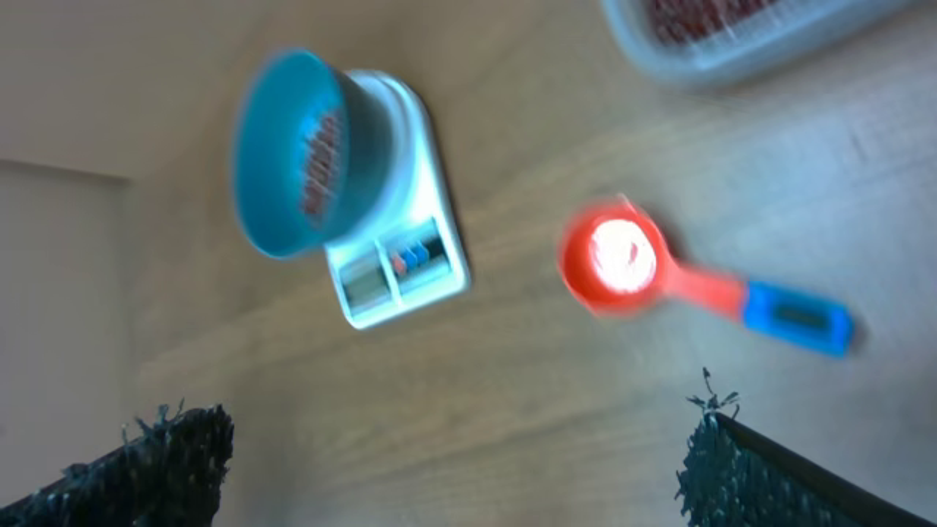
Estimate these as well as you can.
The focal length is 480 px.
sideways move to the small red plastic scoop near [620, 268]: right: 9 cm
the scale near [398, 268] depth estimate: 42 cm
required lateral move for the blue bowl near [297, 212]: left
